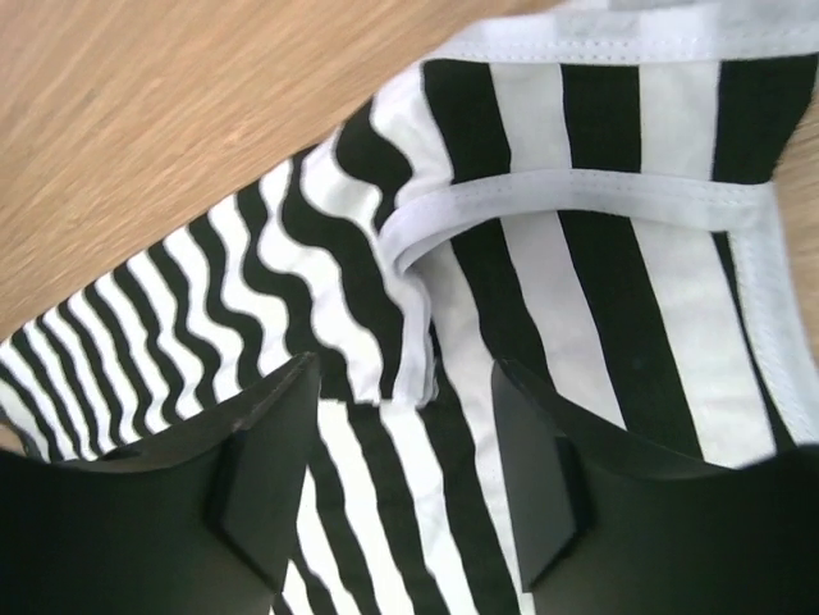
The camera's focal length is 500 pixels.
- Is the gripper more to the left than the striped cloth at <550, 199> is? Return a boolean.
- true
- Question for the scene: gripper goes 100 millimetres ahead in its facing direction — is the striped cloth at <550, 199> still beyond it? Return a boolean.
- false
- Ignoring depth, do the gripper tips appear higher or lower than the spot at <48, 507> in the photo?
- higher
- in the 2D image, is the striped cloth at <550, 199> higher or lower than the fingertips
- higher
